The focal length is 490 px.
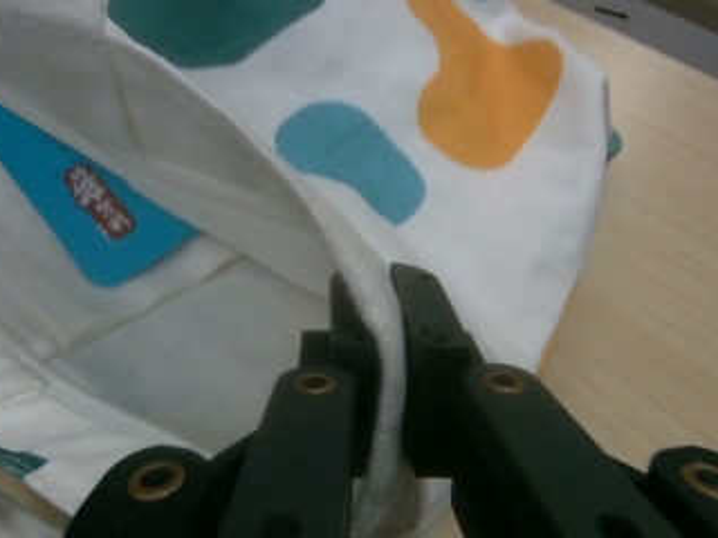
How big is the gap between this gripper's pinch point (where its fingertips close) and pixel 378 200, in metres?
0.125

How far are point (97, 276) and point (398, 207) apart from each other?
0.431 feet

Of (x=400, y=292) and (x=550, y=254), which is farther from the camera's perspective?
(x=550, y=254)

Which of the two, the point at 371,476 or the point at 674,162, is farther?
the point at 674,162

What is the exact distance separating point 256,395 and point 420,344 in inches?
4.29

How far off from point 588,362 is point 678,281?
8.9cm

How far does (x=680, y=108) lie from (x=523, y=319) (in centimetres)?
30.2

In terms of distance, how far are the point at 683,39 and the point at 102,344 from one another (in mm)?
2637

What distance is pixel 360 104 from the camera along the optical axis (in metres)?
0.265

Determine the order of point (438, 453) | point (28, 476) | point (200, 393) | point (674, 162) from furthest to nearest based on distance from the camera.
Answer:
point (674, 162)
point (200, 393)
point (28, 476)
point (438, 453)

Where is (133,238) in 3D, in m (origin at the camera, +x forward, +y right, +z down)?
(0.181, -0.086, -0.012)

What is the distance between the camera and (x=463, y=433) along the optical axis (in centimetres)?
7.3

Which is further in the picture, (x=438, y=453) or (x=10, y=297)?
(x=10, y=297)

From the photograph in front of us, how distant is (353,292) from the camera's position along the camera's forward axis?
9.2cm

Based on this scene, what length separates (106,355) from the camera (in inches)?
6.73

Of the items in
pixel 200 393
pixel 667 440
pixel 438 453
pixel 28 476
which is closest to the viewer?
pixel 438 453

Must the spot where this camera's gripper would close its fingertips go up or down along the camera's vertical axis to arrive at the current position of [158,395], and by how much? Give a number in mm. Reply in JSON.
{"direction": "down", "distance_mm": 36}

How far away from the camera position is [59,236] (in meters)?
0.183

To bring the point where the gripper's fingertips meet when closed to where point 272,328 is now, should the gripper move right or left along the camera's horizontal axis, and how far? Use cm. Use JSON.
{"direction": "left", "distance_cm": 3.5}

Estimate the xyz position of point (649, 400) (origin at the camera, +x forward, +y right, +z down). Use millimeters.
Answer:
(228, 132, 60)

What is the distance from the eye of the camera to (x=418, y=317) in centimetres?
8.6

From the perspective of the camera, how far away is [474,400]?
0.227 feet

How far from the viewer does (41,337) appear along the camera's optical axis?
0.171 m

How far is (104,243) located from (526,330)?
0.167 metres

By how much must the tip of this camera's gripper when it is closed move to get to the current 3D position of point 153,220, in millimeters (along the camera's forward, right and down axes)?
(69, -81, -27)

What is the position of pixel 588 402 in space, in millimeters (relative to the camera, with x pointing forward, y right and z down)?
(221, 102, 59)

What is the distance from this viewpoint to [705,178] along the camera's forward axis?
0.340m
